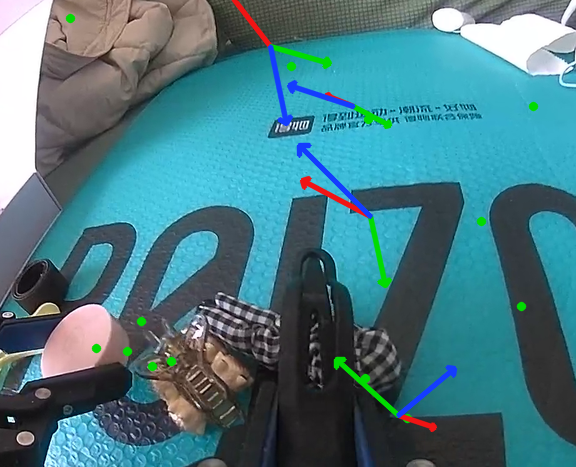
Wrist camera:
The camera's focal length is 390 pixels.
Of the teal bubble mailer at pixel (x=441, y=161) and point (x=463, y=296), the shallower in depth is point (x=463, y=296).
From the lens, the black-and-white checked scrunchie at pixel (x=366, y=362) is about 5.5 inches away.
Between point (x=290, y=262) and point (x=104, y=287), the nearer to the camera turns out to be point (x=290, y=262).
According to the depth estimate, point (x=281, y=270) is 8.7 inches from the camera.
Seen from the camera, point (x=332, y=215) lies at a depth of 9.6 inches.
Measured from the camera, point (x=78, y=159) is 18.9 inches away.
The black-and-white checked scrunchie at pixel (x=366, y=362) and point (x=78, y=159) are 19.6 inches apart.
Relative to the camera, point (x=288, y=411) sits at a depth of 4.0 inches.
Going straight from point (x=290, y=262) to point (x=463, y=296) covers 3.9 inches.
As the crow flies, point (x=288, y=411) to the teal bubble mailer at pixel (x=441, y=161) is 8.6 inches.
